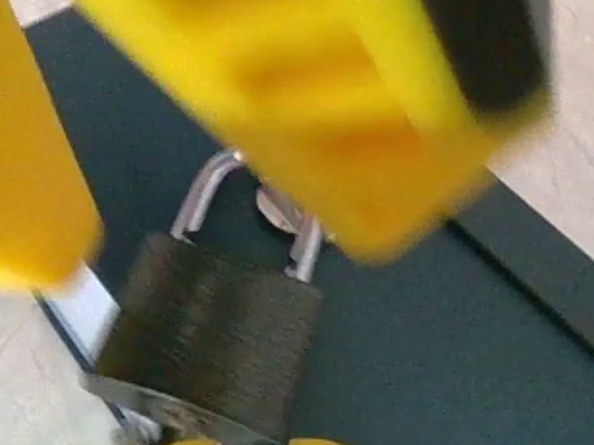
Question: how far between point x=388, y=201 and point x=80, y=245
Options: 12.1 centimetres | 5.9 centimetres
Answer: 5.9 centimetres

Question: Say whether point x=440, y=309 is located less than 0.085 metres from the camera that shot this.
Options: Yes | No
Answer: No

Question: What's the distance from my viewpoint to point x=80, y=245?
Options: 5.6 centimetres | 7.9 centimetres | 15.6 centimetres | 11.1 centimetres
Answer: 11.1 centimetres

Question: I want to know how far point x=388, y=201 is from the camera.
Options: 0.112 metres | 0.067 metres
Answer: 0.067 metres

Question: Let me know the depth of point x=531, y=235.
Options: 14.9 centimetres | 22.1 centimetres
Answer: 14.9 centimetres

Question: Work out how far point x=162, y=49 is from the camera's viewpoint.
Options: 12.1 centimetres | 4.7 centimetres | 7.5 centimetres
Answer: 4.7 centimetres

